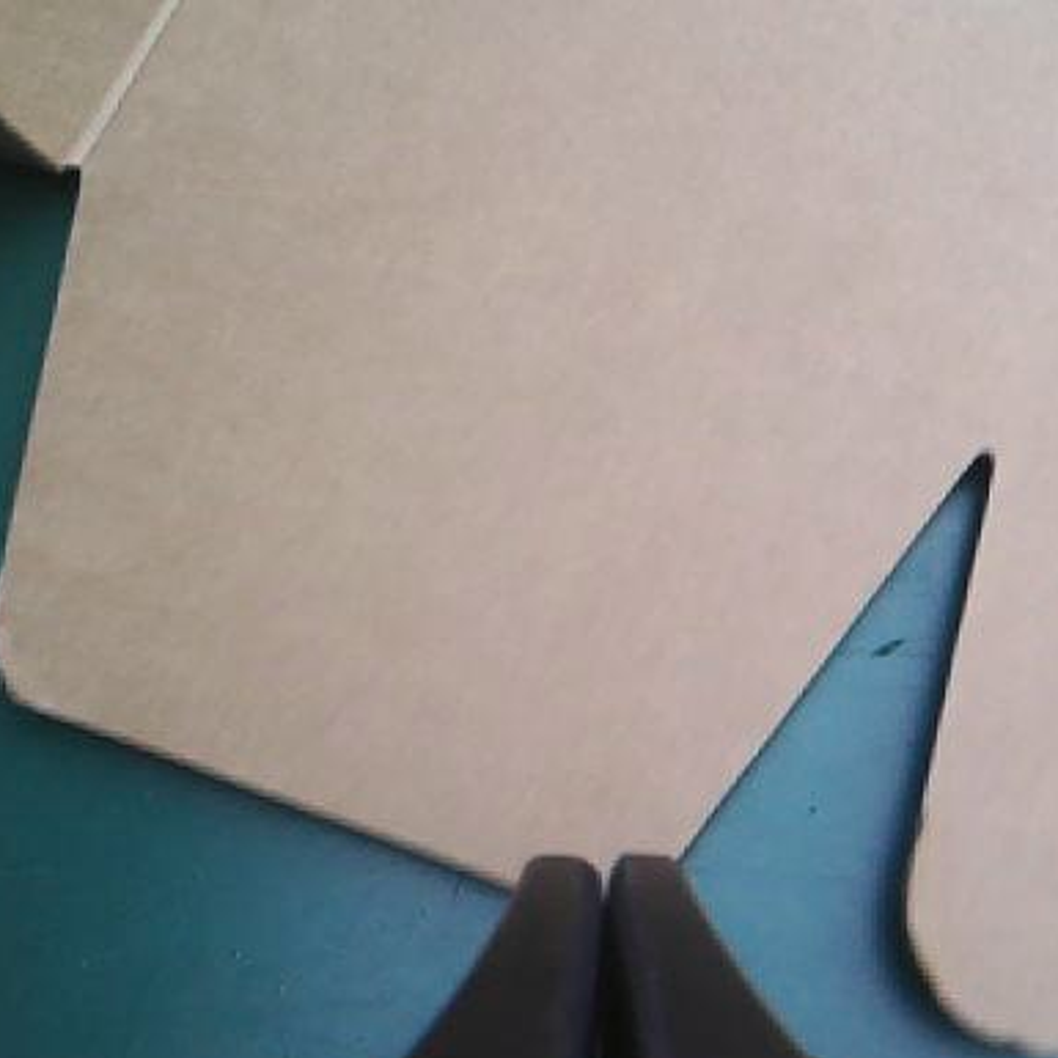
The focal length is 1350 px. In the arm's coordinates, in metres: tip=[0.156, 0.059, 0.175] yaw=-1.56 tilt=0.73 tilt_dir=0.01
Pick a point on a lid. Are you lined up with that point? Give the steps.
Lid: pixel (537, 413)
Going straight down, the gripper lands at: (586, 1021)
Error right in the image: about -0.011 m
Error up in the image: about 0.105 m
Image right, in the arm's axes = (cos(yaw), sin(yaw)) = (cos(-1.56), sin(-1.56)) = (0.011, -1.000)
Image up, in the arm's axes = (-sin(yaw), cos(yaw)) = (1.000, 0.011)
Move = error right * image right + error up * image up = -0.011 * (0.011, -1.000) + 0.105 * (1.000, 0.011) = (0.105, 0.012) m
Target = tip + move = (0.156, 0.059) + (0.105, 0.012) = (0.261, 0.071) m
Length of the move = sqrt(0.105^2 + 0.012^2) = 0.106 m
Lined up (within 0.02 m)? 0.106 >= 0.02, so no
